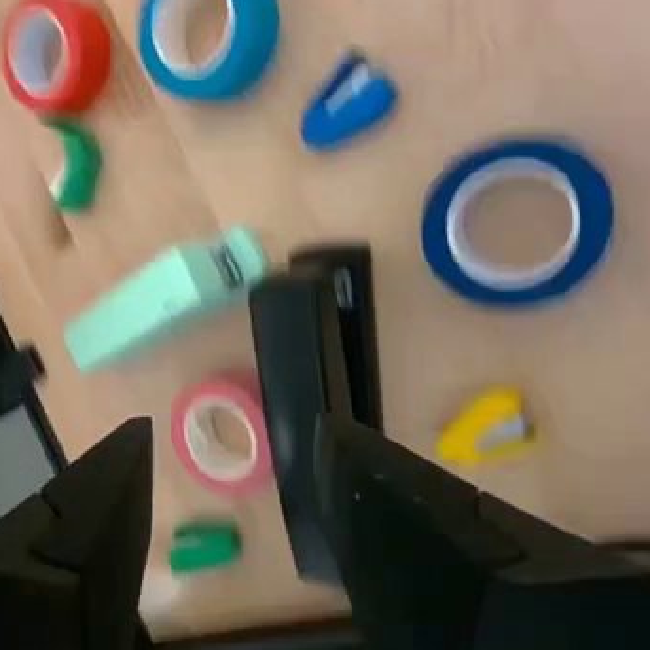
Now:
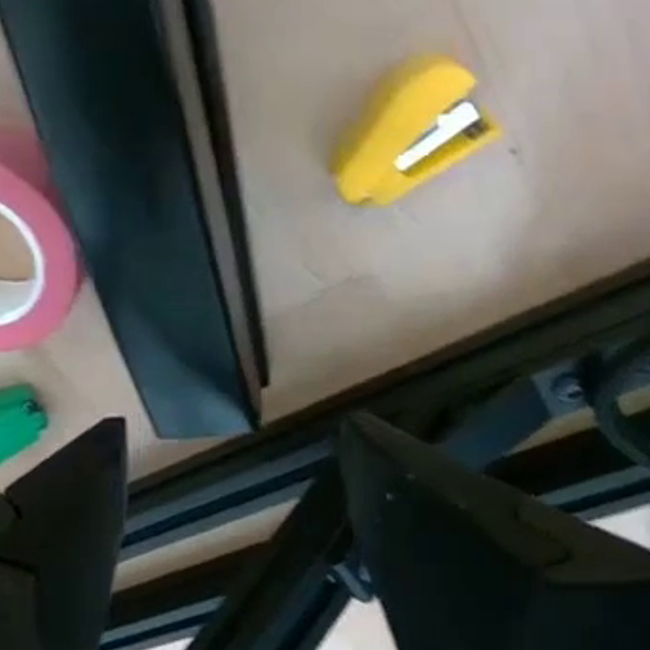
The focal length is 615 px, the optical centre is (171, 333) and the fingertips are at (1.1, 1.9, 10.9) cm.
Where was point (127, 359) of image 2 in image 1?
[284, 513]
